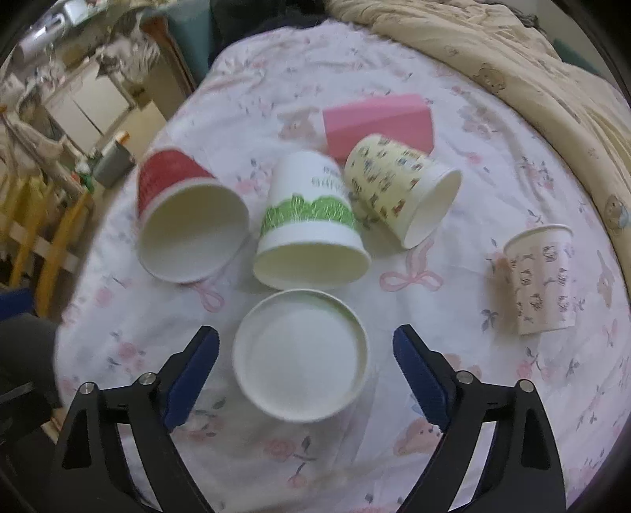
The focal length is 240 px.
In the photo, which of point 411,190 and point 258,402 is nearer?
point 258,402

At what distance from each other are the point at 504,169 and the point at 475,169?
0.05 m

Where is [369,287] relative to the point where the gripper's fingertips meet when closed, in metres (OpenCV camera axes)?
(0.045, -0.019, 0.043)

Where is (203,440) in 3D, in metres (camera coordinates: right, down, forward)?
(-0.076, 0.132, 0.133)

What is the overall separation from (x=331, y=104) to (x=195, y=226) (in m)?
0.23

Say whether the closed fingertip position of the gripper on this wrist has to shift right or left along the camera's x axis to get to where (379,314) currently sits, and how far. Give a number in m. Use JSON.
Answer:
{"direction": "right", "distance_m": 0.051}

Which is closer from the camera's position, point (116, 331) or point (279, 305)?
point (279, 305)

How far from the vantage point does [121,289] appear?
18.3 cm

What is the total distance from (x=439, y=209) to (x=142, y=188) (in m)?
0.23

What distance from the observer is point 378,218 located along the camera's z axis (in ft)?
0.63

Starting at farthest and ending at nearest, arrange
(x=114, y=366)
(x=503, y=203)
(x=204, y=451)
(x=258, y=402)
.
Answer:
(x=503, y=203), (x=114, y=366), (x=204, y=451), (x=258, y=402)

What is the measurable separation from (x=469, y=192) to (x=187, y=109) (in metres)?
0.39

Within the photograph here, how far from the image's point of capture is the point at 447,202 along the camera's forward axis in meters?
0.17

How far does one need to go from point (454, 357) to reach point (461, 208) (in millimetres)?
130

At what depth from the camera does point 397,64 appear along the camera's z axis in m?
0.30

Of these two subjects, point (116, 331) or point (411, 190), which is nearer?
point (411, 190)

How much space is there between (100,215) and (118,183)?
22.6 cm

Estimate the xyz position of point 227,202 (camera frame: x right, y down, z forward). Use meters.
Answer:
(-0.055, -0.043, 0.163)

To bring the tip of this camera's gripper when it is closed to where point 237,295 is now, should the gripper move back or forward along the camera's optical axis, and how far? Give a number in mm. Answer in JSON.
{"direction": "forward", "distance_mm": 53}

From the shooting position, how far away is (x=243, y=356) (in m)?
0.09

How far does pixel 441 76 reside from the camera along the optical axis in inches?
10.87

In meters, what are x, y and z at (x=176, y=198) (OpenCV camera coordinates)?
(-0.080, -0.040, 0.131)

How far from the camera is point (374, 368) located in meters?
0.15

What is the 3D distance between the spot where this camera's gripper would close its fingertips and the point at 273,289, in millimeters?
60

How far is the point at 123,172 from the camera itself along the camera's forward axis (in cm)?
109.0

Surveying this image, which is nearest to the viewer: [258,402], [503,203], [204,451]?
[258,402]

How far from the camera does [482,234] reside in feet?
0.56
